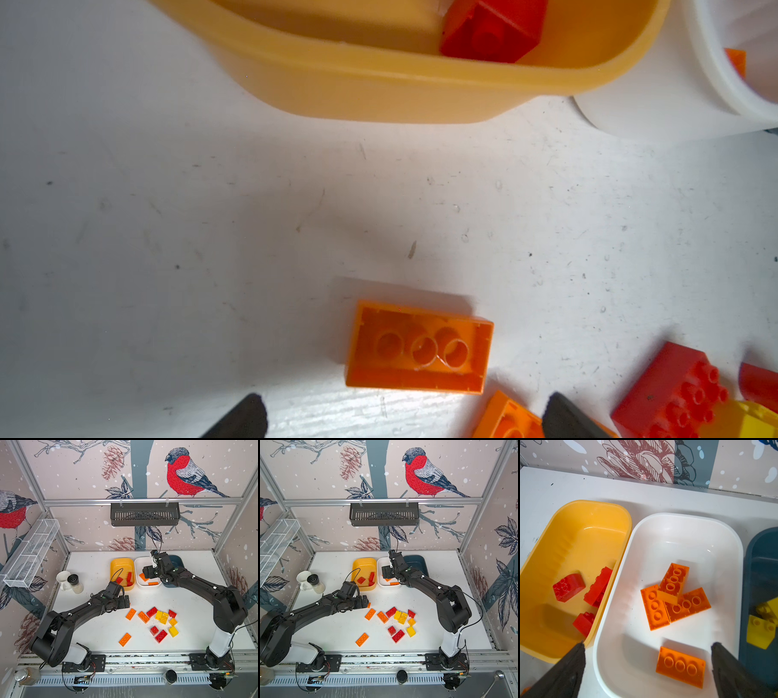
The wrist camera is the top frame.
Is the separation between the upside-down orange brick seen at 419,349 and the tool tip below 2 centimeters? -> no
